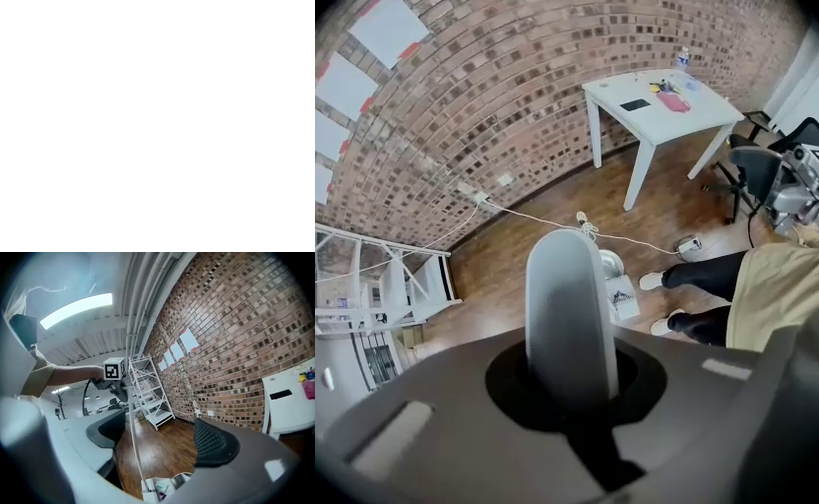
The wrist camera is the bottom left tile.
From where the picture was taken, the point at x=211, y=316 is about 1.9 feet away.
The point at x=151, y=329 appears at a camera distance of 5.5 feet.
Measured from the camera, the farther of the point at x=97, y=407 and the point at x=119, y=391 is the point at x=97, y=407.
Between the point at x=108, y=330 and the point at x=99, y=347, the one that comes first in depth is the point at x=108, y=330.
From the lens, the point at x=102, y=332 is about 5.4 feet away.
The point at x=119, y=391 lies at a distance from the point at x=108, y=330 of about 7.6 feet.
distance from the point at x=99, y=347 to the point at x=102, y=332 is roughly 2.3 feet
